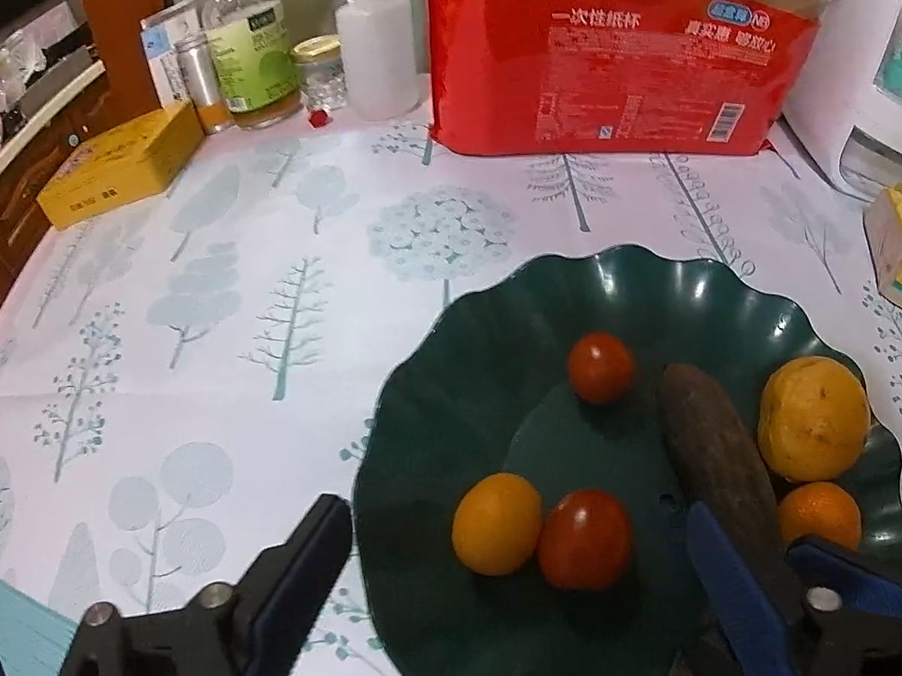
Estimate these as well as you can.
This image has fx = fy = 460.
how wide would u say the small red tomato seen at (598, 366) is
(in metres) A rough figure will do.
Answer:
0.03 metres
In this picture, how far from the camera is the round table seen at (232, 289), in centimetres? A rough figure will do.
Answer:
23 centimetres
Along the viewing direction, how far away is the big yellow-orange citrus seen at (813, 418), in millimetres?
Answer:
151 millimetres
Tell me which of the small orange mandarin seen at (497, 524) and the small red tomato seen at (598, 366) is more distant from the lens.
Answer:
the small red tomato
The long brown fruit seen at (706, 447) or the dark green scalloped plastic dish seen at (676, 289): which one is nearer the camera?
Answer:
the long brown fruit
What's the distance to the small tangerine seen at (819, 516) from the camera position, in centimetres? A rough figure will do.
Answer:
14 centimetres
